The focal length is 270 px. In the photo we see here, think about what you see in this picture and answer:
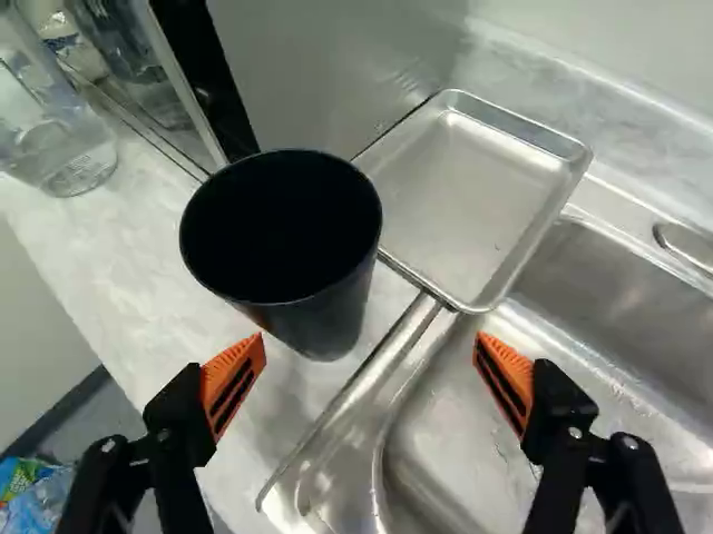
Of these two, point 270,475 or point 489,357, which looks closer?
point 489,357

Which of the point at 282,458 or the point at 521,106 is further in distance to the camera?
the point at 521,106

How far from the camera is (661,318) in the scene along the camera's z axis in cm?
34.7

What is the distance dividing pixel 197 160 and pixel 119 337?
9.00 inches

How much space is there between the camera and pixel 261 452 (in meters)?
0.227

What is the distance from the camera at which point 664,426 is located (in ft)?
1.320

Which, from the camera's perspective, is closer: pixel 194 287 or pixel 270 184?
pixel 270 184

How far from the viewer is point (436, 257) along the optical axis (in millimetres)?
302

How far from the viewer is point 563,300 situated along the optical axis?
16.70 inches

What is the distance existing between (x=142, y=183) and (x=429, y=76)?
41.4cm

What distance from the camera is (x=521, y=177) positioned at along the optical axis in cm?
37.0

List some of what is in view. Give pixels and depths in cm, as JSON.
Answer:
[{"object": "metal tray", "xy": [474, 184], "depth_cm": 36.2}]

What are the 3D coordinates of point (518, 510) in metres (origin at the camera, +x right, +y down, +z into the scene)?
(0.219, 0.335, 0.376)

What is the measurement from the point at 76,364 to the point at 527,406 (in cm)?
133.1

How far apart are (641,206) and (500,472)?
42.8cm

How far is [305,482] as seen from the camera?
0.223 metres

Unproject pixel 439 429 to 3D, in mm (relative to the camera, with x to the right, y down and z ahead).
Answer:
(113, 237, 414)

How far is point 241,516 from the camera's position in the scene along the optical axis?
0.663ft
